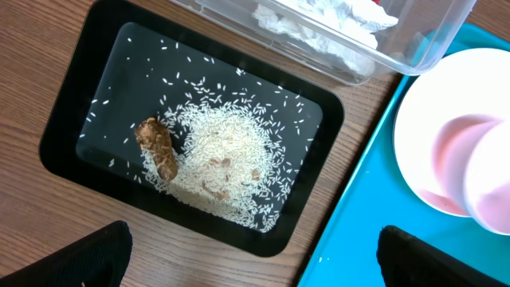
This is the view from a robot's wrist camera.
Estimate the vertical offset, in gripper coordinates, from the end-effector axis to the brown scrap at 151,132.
36 millimeters down
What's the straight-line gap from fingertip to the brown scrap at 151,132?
209 millimeters
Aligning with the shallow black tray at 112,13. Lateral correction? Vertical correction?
145 millimeters to the left and 77 millimeters up
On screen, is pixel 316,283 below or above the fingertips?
below
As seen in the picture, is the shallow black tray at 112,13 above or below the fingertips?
above
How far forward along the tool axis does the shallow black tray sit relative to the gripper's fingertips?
221 millimeters
